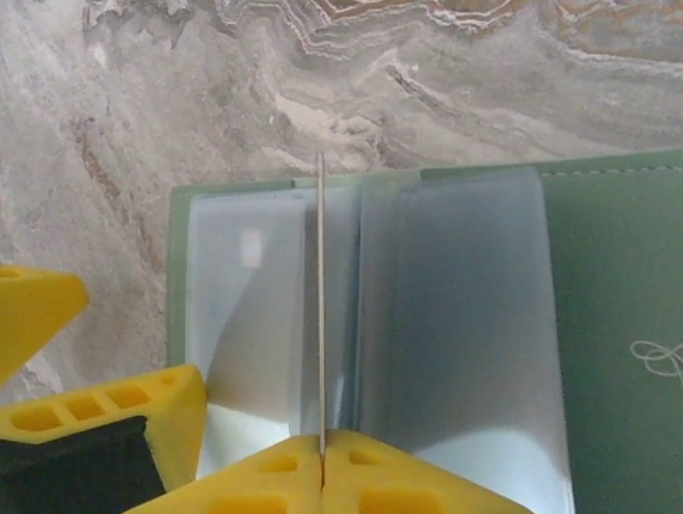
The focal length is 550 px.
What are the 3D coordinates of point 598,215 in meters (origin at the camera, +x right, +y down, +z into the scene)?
(0.049, -0.008, 0.107)

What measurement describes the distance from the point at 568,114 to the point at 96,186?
0.212 metres

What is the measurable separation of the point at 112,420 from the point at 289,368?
0.146 feet

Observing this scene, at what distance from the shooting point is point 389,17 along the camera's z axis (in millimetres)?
143

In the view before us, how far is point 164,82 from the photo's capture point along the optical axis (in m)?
0.216

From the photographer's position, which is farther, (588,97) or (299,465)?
(588,97)

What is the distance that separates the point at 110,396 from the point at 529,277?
108 millimetres

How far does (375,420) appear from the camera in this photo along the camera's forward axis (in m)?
0.121

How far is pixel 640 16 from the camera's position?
10.4cm

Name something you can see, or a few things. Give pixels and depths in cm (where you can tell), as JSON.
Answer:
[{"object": "card holder", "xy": [637, 337], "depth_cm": 10.1}, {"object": "thin credit card", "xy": [321, 295]}]

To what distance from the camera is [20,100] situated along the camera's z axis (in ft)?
1.076

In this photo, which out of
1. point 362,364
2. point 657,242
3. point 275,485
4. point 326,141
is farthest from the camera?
point 326,141

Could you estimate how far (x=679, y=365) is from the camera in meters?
0.097

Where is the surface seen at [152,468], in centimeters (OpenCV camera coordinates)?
(-4.7, 5.3, 13.4)

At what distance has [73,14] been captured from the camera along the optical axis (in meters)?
0.282

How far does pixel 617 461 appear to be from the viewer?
102 millimetres

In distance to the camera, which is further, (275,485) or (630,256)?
(630,256)

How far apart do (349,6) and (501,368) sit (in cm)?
10.7
